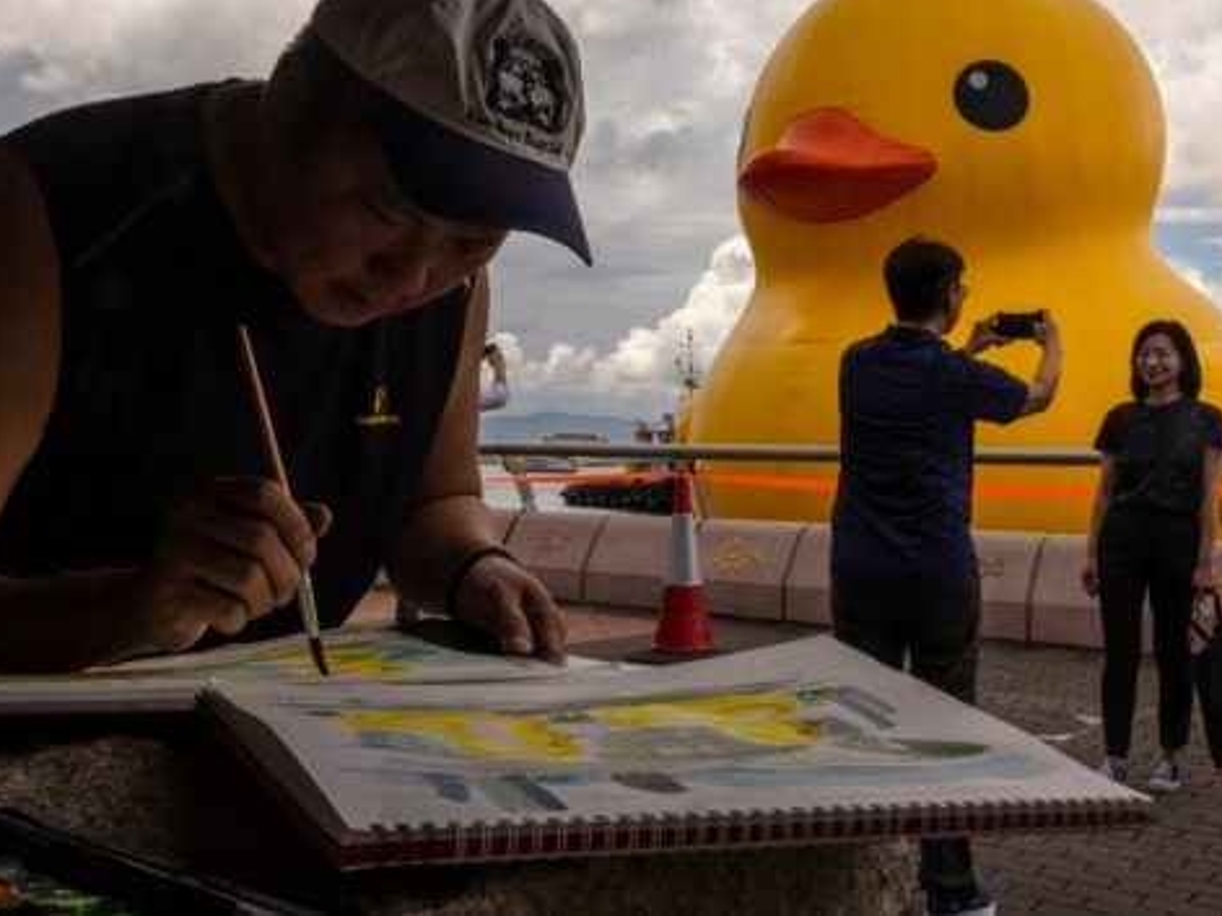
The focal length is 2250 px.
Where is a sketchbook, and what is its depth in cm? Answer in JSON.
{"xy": [649, 761], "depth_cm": 112.1}
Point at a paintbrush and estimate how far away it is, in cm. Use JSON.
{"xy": [284, 481], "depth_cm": 127.0}
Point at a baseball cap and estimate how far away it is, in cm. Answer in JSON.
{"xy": [465, 89], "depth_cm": 129.6}
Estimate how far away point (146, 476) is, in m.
1.372
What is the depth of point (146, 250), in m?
1.359
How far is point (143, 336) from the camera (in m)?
1.353
